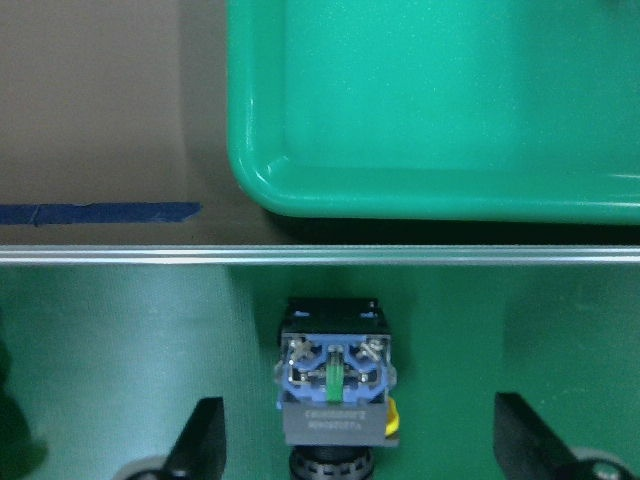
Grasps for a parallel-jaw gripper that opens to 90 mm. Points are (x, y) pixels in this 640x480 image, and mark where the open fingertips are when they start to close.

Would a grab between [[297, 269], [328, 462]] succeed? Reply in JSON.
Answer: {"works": false, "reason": "blocked"}

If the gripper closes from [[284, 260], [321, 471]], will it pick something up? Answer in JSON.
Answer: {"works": false, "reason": "blocked"}

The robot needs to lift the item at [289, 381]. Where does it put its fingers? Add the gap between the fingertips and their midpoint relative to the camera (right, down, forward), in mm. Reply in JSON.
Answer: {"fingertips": [[247, 390], [425, 372]], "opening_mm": 64, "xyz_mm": [5, 51, 167]}

